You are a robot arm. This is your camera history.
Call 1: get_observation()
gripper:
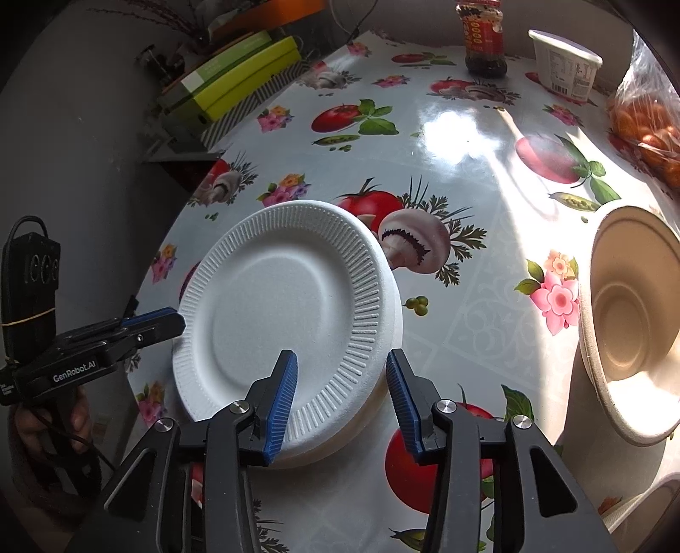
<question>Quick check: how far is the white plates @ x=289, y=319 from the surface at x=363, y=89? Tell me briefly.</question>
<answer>roughly 34.3 cm</answer>
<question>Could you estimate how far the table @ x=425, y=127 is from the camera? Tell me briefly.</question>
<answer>Depth: 21.7 cm.</answer>
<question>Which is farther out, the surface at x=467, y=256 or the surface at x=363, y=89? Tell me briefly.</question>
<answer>The farther one is the surface at x=363, y=89.</answer>
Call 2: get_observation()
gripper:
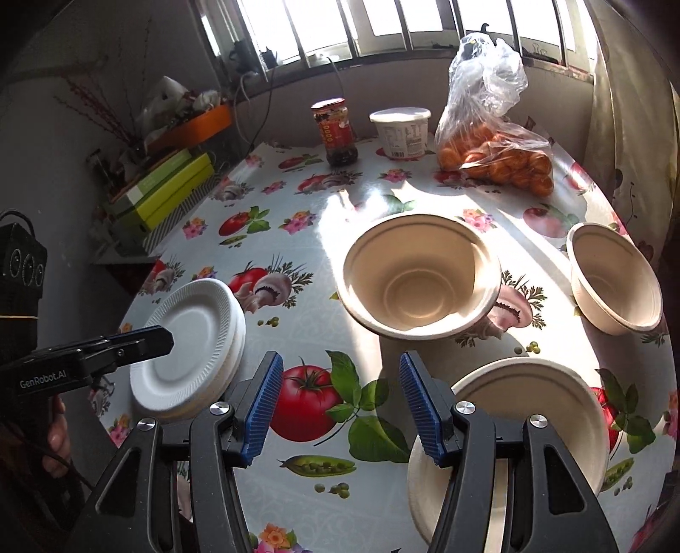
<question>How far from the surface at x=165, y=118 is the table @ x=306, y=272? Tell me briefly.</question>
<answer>It's about 76.8 cm.</answer>
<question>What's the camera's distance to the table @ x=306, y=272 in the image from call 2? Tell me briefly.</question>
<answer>Looks like 29.7 cm.</answer>
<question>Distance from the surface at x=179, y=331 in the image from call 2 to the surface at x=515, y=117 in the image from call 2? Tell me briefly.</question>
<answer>I'd say 80.0 cm.</answer>
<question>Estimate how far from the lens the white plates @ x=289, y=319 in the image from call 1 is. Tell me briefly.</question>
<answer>15.8 cm or so.</answer>
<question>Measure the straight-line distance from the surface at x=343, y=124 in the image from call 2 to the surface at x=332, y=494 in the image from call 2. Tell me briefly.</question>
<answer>53.6 cm</answer>
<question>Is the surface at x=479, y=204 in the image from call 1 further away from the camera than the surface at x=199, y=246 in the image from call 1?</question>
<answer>no</answer>
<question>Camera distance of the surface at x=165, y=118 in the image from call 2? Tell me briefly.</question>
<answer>The depth is 55.2 cm.</answer>
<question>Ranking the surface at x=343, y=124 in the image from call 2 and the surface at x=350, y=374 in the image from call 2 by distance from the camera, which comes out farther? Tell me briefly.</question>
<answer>The surface at x=343, y=124 in the image from call 2.</answer>
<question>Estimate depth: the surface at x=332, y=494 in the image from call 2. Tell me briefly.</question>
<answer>14.2 cm, roughly.</answer>
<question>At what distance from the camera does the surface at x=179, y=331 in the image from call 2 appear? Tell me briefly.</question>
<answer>I'd estimate 28.2 cm.</answer>
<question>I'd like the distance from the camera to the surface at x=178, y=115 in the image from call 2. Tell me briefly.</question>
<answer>I'd say 55.5 cm.</answer>
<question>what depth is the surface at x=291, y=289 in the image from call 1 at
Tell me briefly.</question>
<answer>About 16.6 cm from the camera.</answer>
